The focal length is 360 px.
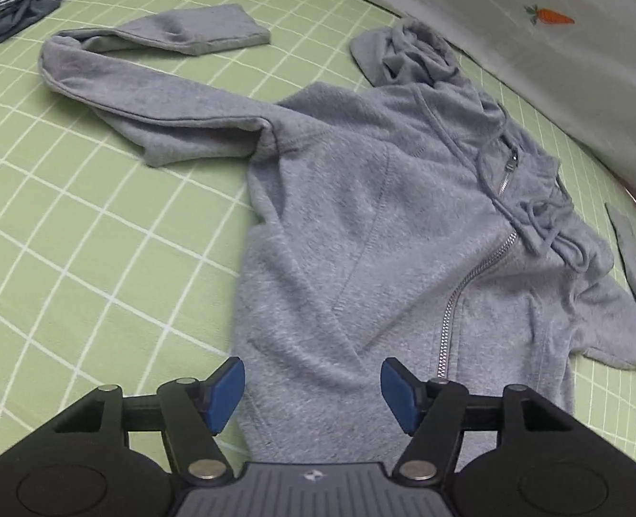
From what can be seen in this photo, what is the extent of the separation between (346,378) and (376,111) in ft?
0.66

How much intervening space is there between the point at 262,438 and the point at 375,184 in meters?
0.17

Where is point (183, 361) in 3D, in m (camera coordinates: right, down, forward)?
(-0.074, 0.056, 0.180)

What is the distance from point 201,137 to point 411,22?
323 millimetres

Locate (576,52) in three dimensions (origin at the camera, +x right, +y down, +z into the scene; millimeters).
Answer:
(384, -314, 357)

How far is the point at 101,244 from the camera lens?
0.19m

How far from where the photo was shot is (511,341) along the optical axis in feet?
0.79

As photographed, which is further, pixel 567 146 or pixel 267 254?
pixel 567 146

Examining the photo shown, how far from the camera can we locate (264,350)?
185 mm

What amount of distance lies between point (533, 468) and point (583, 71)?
0.59m

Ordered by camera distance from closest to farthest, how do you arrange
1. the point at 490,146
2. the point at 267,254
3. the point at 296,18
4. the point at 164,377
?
the point at 164,377, the point at 267,254, the point at 490,146, the point at 296,18

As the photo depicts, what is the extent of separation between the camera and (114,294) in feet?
0.59

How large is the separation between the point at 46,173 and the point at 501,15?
22.81 inches

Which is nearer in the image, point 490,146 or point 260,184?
point 260,184

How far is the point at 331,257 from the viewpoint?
0.22m

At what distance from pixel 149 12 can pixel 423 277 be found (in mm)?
394

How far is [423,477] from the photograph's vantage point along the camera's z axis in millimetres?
55

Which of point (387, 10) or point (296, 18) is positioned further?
point (387, 10)

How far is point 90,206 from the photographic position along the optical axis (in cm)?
19.6

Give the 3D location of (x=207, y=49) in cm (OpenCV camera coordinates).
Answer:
(-10.2, -19.7, 28.0)

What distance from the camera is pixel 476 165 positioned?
304mm

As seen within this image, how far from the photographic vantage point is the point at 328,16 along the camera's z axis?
380 mm

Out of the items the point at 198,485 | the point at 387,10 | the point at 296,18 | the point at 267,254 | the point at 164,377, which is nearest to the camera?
the point at 198,485
